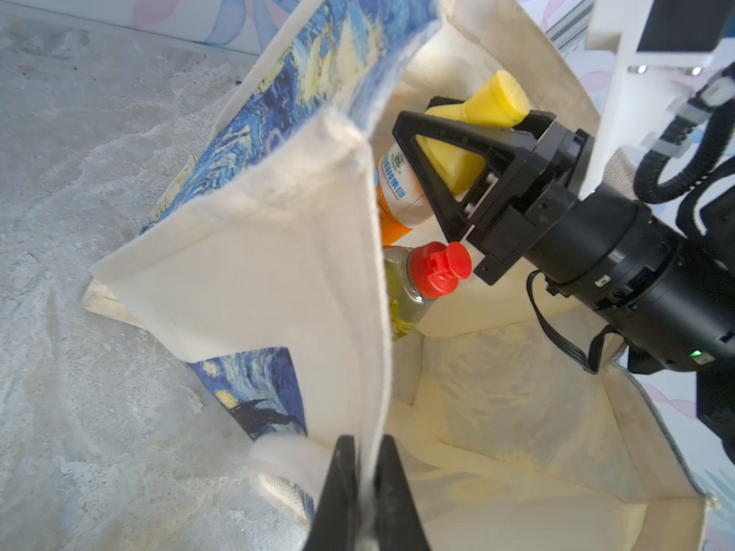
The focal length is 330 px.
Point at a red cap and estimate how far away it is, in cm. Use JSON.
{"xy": [439, 265], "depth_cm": 17.8}
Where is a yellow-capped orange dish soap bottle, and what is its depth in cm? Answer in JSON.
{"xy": [498, 106], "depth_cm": 17.8}
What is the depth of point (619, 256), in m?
0.172
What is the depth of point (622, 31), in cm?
13.5
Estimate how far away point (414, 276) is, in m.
0.186
